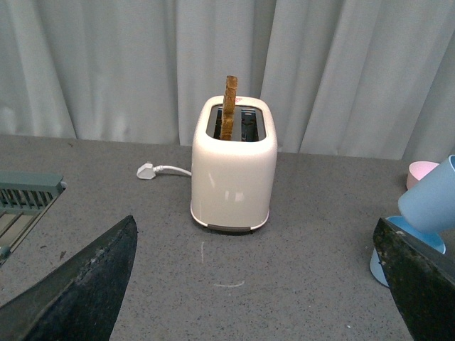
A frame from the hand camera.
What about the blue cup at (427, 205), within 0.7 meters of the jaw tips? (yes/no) yes
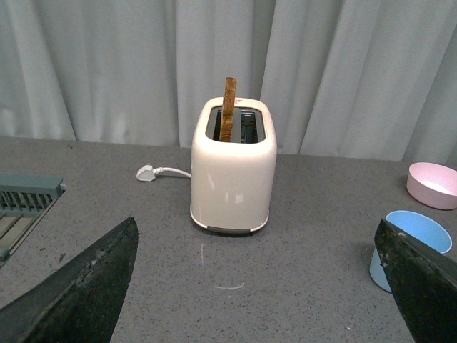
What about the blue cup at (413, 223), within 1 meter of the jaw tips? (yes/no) yes
